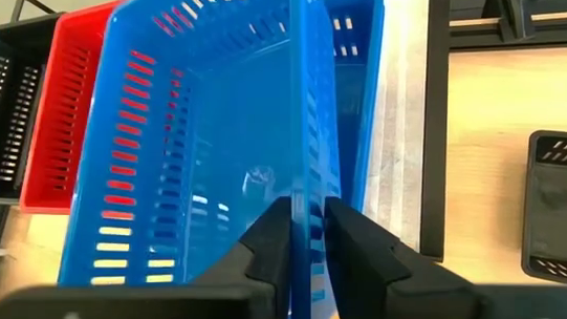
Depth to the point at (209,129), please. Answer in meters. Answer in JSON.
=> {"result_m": 0.212}
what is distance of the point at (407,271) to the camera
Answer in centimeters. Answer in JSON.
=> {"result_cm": 6.2}
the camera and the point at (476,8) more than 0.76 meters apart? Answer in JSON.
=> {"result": false}
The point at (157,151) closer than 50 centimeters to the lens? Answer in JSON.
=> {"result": true}
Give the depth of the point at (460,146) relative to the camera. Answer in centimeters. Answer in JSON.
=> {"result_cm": 33.3}
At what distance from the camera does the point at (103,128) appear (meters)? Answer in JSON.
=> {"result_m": 0.178}
